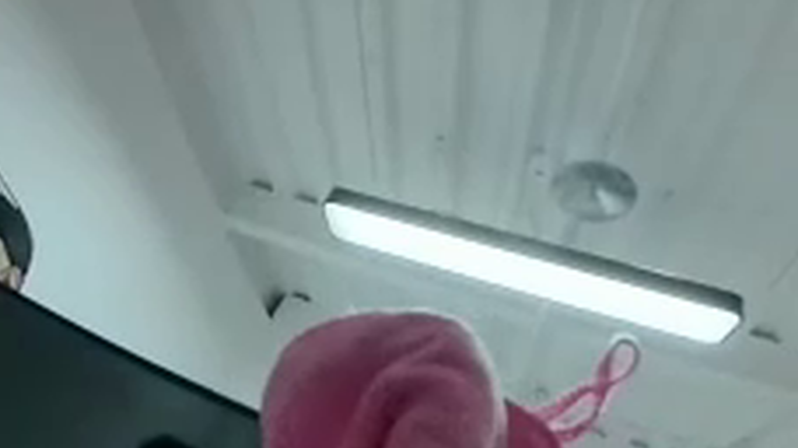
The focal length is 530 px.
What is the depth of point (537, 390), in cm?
275.0
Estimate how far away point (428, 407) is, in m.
0.11
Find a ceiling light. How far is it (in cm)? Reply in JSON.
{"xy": [516, 271], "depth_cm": 137.9}
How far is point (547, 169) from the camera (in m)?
1.62
